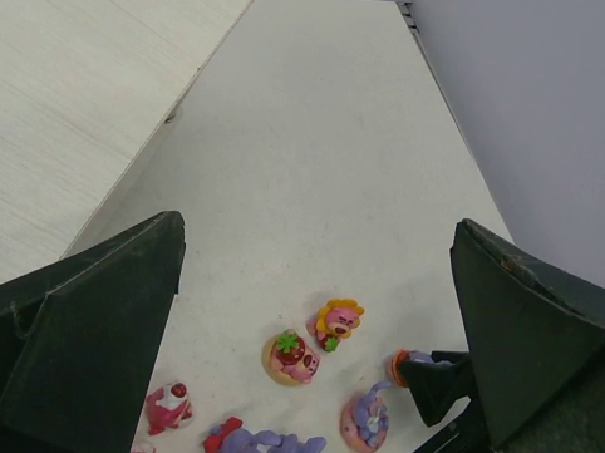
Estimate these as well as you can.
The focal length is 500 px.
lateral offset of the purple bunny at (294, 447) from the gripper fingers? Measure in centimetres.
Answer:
3.3 cm to the left
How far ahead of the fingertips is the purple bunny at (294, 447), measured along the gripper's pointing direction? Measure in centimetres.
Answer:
1.3 cm
